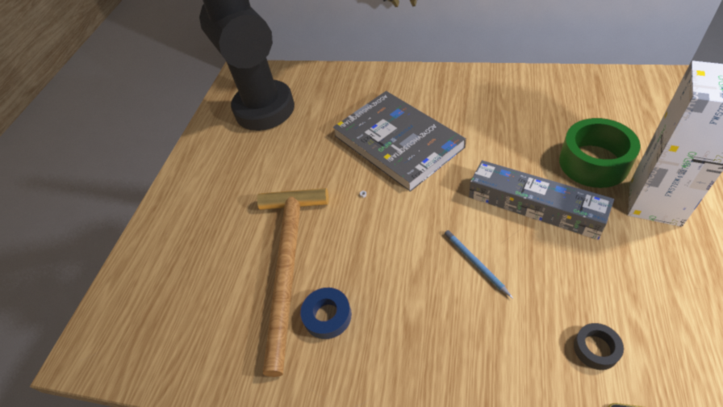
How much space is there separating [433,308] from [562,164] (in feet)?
1.034

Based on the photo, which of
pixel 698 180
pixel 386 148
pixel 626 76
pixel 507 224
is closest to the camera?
pixel 698 180

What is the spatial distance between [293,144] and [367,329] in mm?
380

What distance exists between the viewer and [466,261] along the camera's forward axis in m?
0.646

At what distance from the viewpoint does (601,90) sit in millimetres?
824

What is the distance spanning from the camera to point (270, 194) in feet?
2.404

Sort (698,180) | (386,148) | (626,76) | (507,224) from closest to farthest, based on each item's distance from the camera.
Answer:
1. (698,180)
2. (507,224)
3. (386,148)
4. (626,76)

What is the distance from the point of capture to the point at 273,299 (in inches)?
24.49

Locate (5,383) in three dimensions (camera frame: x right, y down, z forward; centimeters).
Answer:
(-121.0, 61.2, 156.8)

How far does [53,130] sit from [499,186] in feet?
8.344

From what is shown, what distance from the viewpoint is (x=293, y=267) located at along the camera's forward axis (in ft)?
2.155

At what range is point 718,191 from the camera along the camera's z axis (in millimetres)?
665

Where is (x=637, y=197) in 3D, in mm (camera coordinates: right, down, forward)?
(375, -8, 626)

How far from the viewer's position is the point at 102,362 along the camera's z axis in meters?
0.618

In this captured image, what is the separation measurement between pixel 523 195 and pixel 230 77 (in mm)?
662

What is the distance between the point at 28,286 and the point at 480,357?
75.53 inches

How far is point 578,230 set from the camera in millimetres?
645

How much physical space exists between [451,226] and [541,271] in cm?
13.8

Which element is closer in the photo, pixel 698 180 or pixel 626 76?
pixel 698 180

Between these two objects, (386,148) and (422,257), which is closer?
(422,257)

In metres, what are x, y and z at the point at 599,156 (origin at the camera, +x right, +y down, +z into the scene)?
(0.378, -0.075, 0.733)

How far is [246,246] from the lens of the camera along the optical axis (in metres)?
0.708
